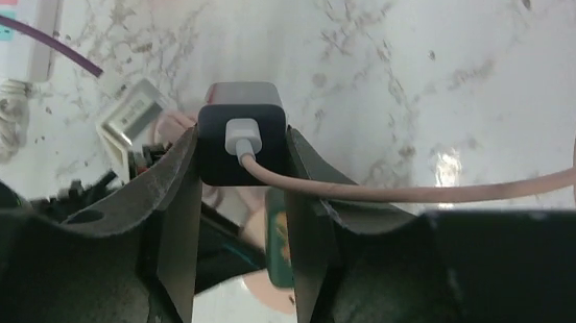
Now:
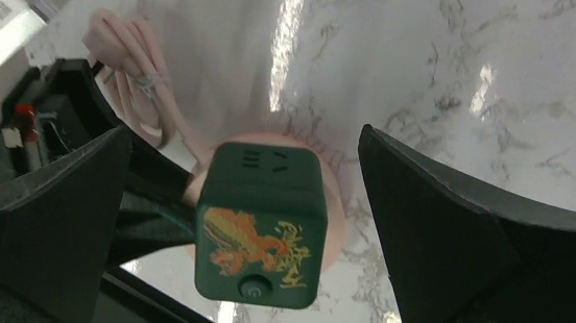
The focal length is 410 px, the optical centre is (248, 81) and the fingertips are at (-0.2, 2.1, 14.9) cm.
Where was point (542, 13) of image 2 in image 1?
[448, 86]
